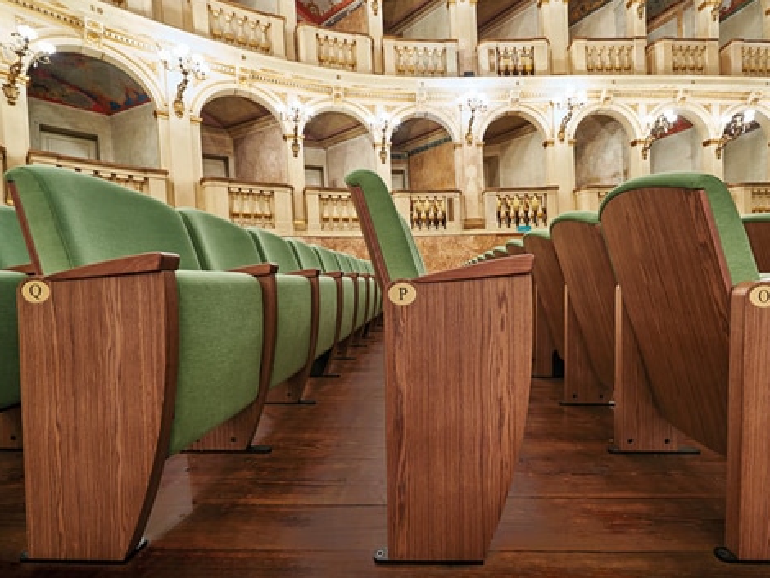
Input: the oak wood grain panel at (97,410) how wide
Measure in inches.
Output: 12.2 in wide.
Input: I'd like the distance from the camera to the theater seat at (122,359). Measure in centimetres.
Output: The theater seat at (122,359) sits about 131.0 cm away.
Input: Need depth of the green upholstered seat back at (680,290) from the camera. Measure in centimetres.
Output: Roughly 143.8 cm.
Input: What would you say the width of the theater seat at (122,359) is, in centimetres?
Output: It's about 53.1 cm across.
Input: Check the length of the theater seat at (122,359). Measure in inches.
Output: I'd guess 31.5 in.
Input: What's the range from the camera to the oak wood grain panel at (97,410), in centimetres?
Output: Looks like 132.0 cm.
